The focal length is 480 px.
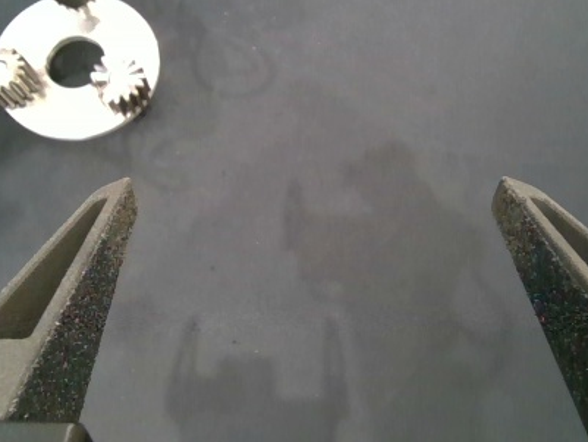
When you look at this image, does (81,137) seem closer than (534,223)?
No

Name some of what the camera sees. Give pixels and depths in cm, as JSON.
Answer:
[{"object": "disc", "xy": [74, 112], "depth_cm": 37.6}]

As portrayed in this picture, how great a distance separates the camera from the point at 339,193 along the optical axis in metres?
0.389

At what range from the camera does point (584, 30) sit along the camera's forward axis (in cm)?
45.0

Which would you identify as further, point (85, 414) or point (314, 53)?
point (314, 53)

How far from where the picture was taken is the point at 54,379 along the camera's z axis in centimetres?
7.7

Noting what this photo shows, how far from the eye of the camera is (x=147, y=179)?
376mm

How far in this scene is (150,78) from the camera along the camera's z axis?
39.0 centimetres

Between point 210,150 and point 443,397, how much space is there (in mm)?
262

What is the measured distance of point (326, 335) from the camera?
36.3 centimetres

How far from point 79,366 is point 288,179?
30.9cm

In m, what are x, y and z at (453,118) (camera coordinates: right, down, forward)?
(0.137, -0.088, 0.415)

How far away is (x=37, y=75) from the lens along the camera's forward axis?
377 mm

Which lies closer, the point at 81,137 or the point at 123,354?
the point at 123,354

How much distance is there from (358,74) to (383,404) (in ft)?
0.886

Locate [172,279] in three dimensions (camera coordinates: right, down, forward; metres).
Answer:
(-0.093, 0.045, 0.361)

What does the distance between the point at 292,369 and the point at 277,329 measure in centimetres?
3.1

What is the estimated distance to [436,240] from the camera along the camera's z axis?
388 millimetres
